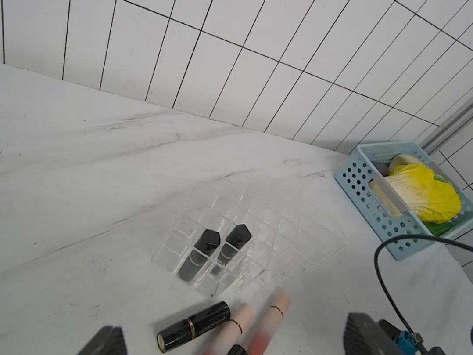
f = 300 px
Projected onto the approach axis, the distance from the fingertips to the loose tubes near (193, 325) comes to 13 cm.
